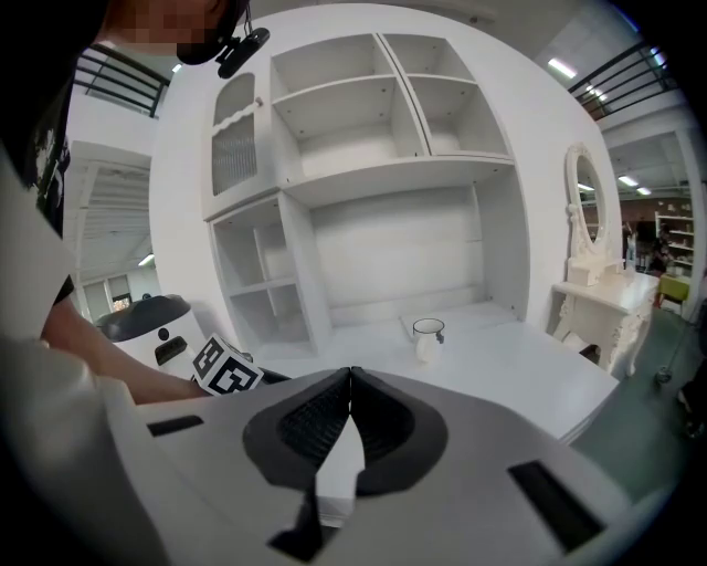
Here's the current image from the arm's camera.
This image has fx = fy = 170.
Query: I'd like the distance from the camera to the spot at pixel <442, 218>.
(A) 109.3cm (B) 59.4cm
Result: B
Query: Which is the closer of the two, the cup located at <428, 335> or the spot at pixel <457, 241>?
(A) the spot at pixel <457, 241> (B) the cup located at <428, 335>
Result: B
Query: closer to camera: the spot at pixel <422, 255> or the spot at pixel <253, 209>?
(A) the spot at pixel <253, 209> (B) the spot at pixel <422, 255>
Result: A
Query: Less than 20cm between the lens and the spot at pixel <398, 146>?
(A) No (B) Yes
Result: A
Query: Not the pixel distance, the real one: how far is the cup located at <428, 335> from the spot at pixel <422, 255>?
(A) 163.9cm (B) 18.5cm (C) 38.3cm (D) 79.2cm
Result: C
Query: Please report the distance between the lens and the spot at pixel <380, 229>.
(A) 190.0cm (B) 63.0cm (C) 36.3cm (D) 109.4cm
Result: B
